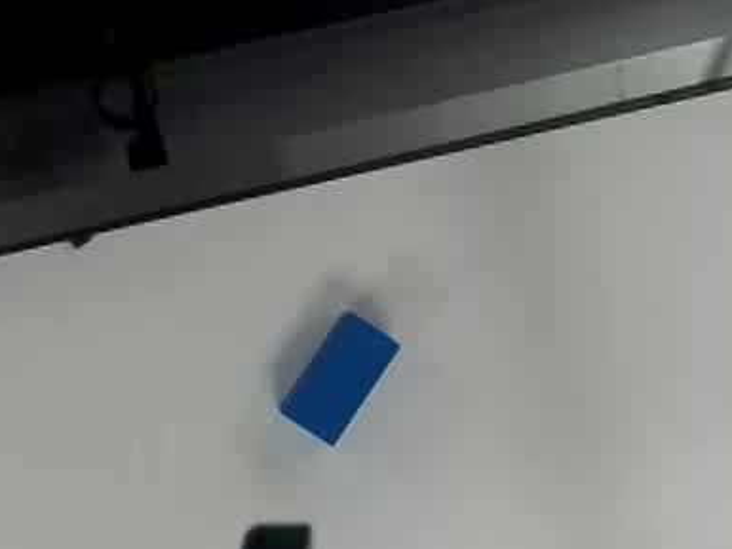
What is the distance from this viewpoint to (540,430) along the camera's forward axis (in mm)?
708

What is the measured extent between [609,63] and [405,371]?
1.322 ft

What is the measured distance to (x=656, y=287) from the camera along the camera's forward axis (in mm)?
715

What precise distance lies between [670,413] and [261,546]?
0.591 meters

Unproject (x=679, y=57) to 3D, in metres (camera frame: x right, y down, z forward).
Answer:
(0.218, -0.149, 0.973)

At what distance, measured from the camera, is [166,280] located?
2.265ft

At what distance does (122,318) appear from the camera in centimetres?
68.8

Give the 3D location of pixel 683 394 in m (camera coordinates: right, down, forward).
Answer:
(0.165, 0.063, 0.716)

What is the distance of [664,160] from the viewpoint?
71.5 centimetres

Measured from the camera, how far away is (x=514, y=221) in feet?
2.321

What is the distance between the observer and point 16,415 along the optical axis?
683 millimetres

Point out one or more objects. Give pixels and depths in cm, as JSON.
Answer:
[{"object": "blue block", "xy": [339, 378], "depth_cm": 68.2}]

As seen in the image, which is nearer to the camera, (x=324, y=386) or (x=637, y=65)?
(x=324, y=386)

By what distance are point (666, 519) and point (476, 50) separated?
1.391 feet

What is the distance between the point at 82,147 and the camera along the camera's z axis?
3.344ft

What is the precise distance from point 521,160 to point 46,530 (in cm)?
29.9
